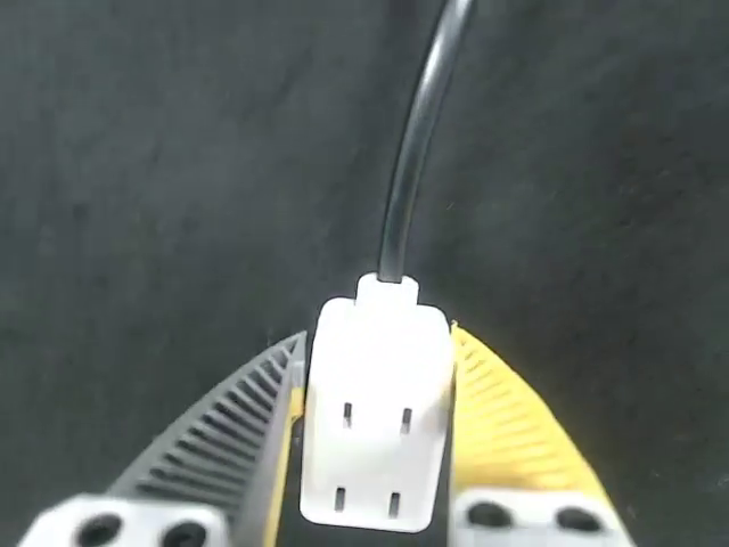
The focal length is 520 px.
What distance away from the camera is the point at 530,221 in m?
0.143

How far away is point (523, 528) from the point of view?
2.89 inches

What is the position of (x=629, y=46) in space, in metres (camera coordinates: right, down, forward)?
(0.069, -0.055, 0.129)

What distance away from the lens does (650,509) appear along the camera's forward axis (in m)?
0.181

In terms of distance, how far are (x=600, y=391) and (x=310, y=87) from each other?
0.126 meters

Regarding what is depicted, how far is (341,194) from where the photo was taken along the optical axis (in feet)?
0.451

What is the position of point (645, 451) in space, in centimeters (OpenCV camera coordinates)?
(9.7, 6.1, 17.2)

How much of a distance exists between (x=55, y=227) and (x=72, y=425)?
2.50 inches

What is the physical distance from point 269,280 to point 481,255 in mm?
60

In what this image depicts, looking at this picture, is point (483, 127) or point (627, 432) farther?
point (627, 432)

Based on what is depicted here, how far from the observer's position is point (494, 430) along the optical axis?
0.095 meters

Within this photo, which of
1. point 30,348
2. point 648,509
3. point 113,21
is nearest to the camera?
point 113,21

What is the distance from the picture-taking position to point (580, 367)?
16.0 cm

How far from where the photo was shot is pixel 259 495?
8.4 centimetres

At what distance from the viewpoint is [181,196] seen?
136 millimetres

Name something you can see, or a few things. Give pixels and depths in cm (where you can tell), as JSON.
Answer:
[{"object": "black cord", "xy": [416, 137]}, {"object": "white outlet socket", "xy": [377, 438], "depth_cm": 11.6}]

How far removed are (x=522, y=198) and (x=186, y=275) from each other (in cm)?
9.4

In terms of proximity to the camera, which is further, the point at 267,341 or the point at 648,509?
the point at 648,509
